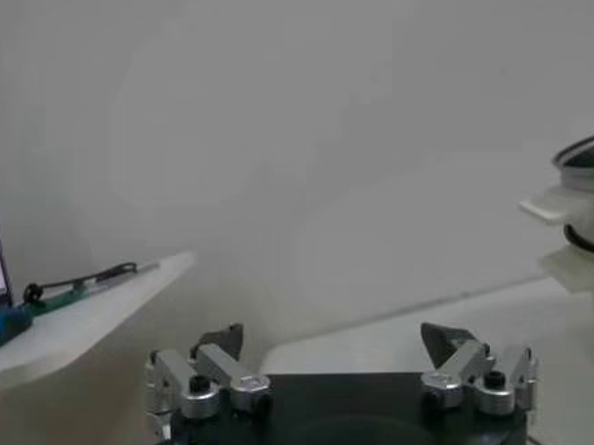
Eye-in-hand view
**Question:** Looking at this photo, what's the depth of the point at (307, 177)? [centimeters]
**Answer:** 70.5 centimeters

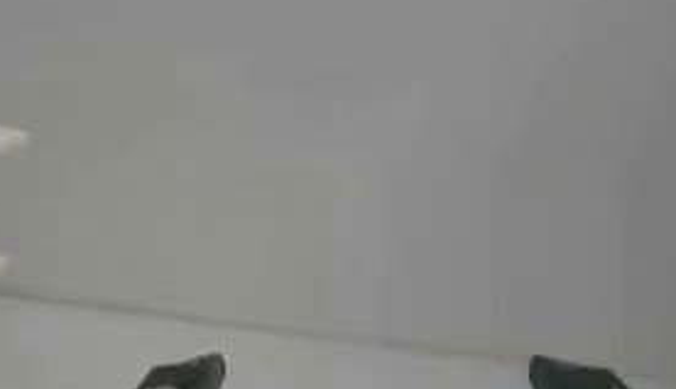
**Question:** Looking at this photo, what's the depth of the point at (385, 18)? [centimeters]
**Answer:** 59.1 centimeters

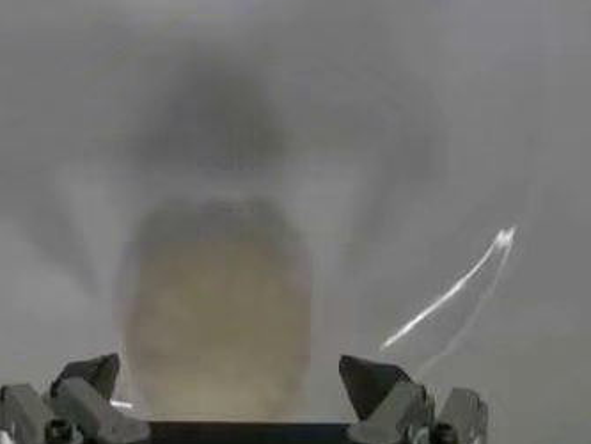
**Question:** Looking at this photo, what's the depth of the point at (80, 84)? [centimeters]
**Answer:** 24.3 centimeters

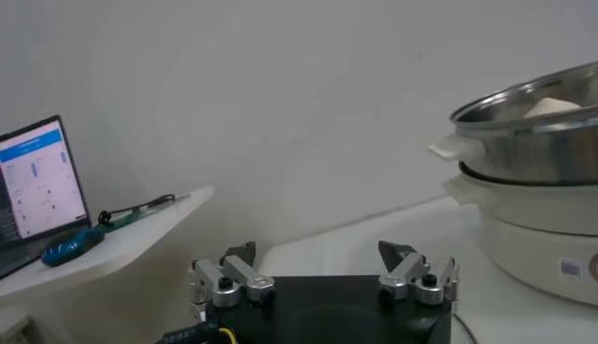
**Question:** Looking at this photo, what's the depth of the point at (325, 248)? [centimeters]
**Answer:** 67.2 centimeters

